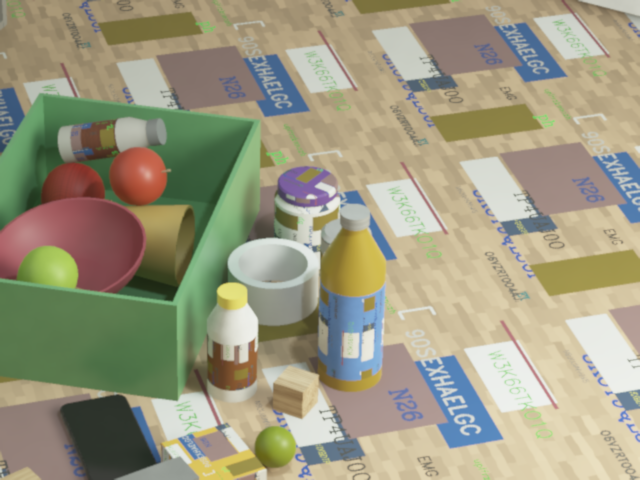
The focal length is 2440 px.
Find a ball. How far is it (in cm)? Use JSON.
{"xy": [275, 446], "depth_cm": 239.7}
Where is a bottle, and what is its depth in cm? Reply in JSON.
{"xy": [232, 346], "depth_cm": 247.3}
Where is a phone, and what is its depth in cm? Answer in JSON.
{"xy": [107, 437], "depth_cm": 244.6}
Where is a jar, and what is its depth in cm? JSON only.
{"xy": [305, 205], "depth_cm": 266.5}
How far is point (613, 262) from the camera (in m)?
2.747
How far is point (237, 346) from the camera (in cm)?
247.4
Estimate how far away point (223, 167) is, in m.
2.797
